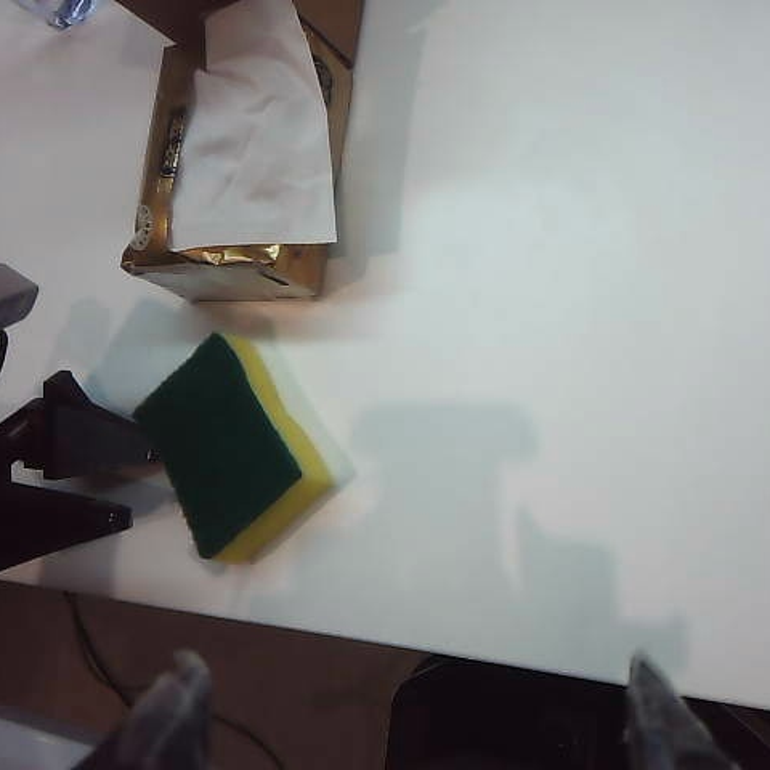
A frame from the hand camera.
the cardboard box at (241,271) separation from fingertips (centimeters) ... 32
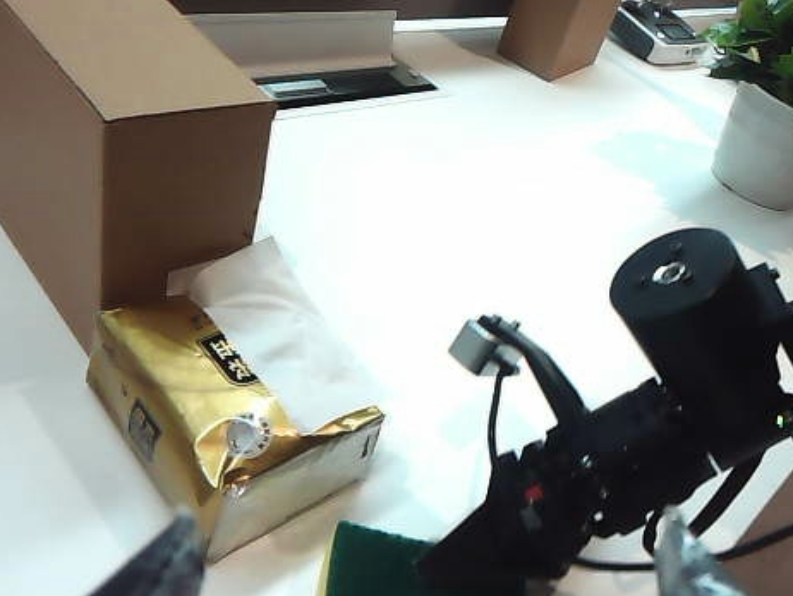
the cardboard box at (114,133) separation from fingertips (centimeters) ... 34
